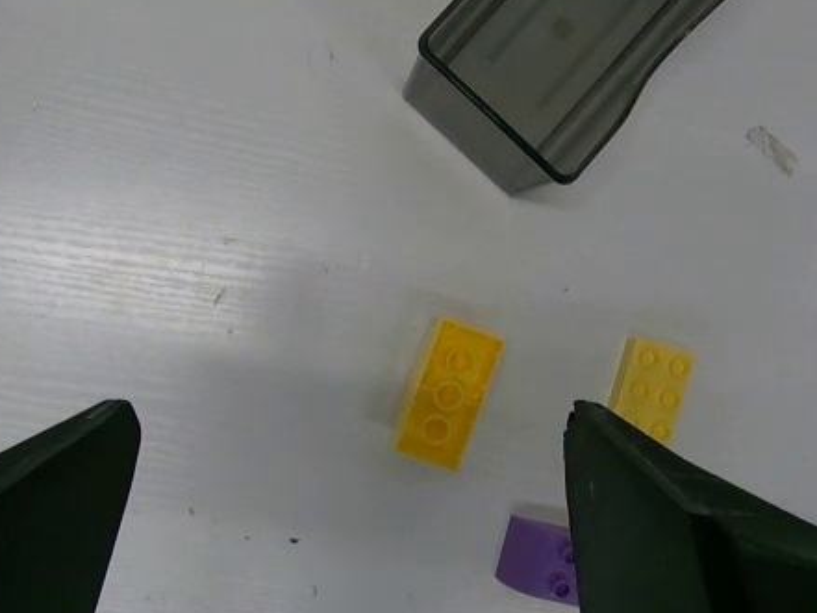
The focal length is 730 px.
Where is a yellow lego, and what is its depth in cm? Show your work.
Pixel: (451, 395)
Endpoints: (422, 462), (472, 326)
Size in the image = √((472 - 422)² + (462 - 326)²) = 145 px
Physical size ≈ 6.3 cm
Distance = focal length · physical size / size in the image = 730 · 6.3 / 145 = 31.7 cm
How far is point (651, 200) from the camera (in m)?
0.348
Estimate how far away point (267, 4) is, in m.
0.325
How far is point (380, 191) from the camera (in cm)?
33.4
